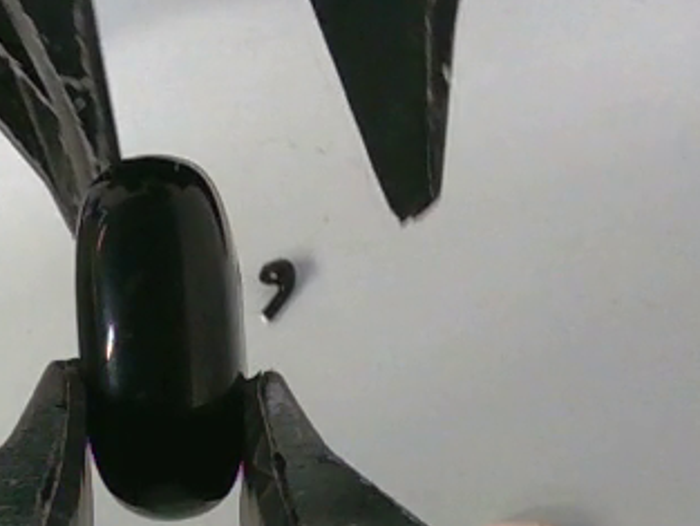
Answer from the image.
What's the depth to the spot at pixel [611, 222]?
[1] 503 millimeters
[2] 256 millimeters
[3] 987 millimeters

1

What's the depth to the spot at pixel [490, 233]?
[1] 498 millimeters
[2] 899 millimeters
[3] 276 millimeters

1

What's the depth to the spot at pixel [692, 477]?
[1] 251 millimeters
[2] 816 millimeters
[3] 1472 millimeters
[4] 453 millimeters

4

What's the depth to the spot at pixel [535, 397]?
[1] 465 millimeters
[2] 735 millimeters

1

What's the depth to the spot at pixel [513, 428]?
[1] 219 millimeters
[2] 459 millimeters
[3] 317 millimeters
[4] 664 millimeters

2

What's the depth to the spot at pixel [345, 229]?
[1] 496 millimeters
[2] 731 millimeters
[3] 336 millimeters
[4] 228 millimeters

1

